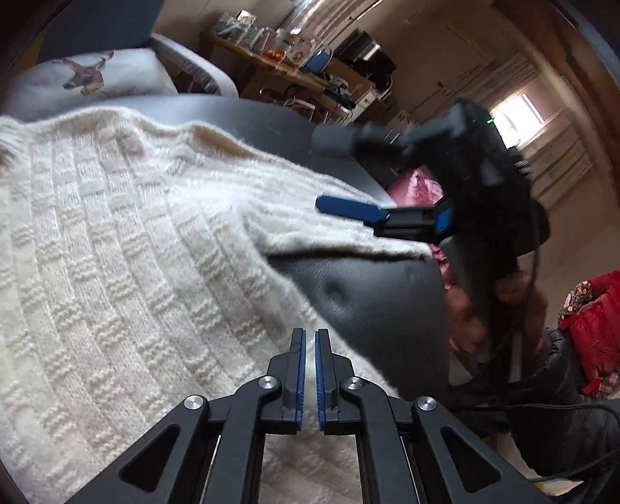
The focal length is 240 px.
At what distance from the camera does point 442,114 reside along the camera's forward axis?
6.314ft

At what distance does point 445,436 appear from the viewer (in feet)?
0.165

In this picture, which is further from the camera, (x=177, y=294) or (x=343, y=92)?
(x=343, y=92)

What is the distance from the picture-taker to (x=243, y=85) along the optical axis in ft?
2.378

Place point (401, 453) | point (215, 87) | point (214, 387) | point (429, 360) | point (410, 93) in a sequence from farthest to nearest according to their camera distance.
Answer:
point (410, 93) > point (215, 87) > point (429, 360) > point (214, 387) > point (401, 453)

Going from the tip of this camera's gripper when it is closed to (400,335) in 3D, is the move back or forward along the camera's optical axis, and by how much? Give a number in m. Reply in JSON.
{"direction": "forward", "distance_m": 0.106}

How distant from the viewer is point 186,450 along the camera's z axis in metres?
0.043

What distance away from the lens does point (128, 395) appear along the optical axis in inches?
2.66

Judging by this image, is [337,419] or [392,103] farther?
[392,103]

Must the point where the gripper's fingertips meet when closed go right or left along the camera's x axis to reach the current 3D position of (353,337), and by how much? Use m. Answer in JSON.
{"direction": "right", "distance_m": 0.037}

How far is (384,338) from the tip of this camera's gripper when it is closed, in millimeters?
115

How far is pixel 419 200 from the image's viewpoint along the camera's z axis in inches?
45.55

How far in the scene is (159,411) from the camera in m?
0.072

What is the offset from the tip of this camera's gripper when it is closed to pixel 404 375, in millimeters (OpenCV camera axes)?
(94, 66, 77)

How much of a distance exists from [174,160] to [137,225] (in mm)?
68

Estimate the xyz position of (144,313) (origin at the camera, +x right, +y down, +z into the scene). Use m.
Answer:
(-0.075, 0.018, 0.089)

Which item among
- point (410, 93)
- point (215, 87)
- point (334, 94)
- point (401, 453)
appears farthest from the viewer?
point (410, 93)

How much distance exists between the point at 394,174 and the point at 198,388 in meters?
2.542

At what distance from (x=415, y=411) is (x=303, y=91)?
1.348 meters

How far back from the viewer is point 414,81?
1.809 meters

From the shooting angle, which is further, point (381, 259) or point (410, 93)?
point (410, 93)

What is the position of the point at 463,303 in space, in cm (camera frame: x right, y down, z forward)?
(11.5, 2.3, 15.1)

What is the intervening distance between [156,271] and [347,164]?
0.442 m

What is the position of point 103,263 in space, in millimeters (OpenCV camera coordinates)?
(-100, -4, 85)

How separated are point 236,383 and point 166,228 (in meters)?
0.089

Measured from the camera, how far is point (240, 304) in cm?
12.1

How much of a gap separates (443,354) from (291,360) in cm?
29.0
